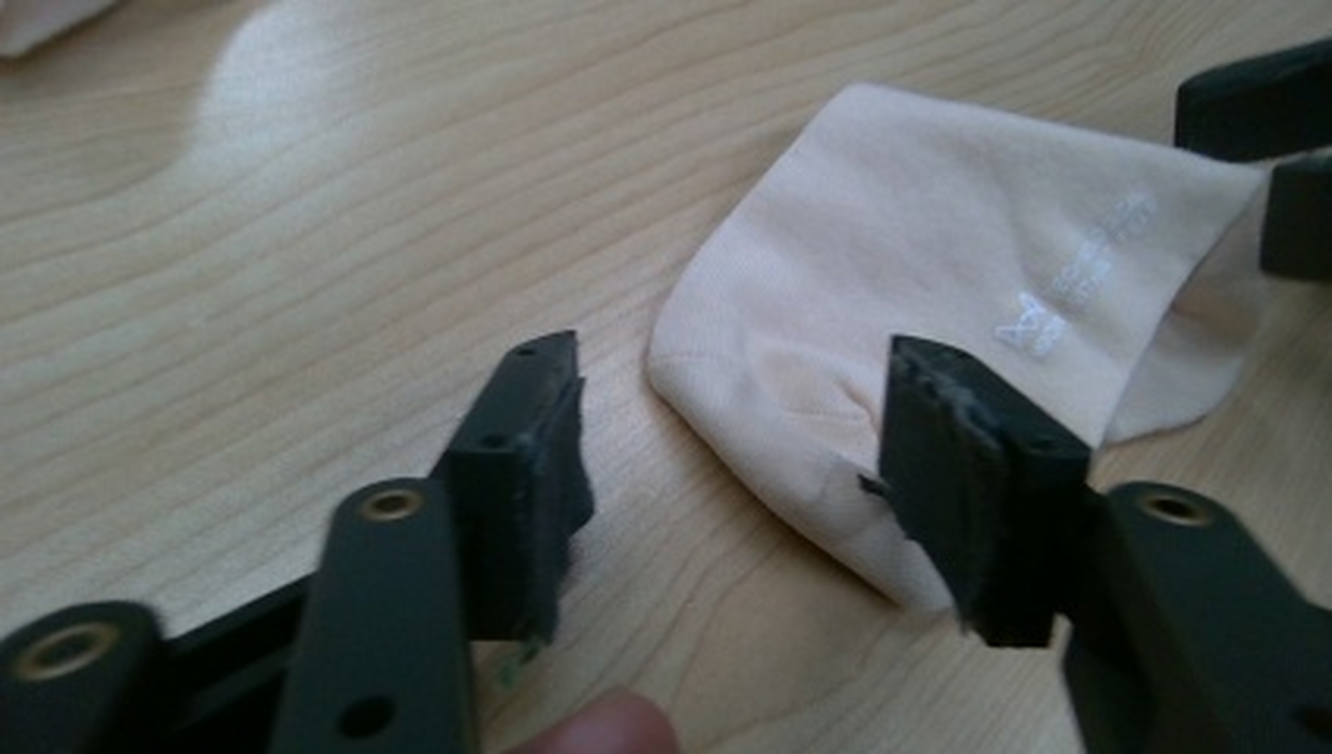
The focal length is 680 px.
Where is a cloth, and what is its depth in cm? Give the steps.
Location: (1035, 243)
Opposite edges: (794, 146), (1125, 435)
Span in pixels = sqrt((1125 - 794)^2 + (435 - 146)^2) = 439 px
Physical span ≈ 9.1 cm
Depth = focal length * physical span / span in pixels = 680 * 9.1 / 439 = 14.1 cm
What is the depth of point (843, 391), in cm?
11.5
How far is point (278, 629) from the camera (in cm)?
6.6
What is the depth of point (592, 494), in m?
0.11
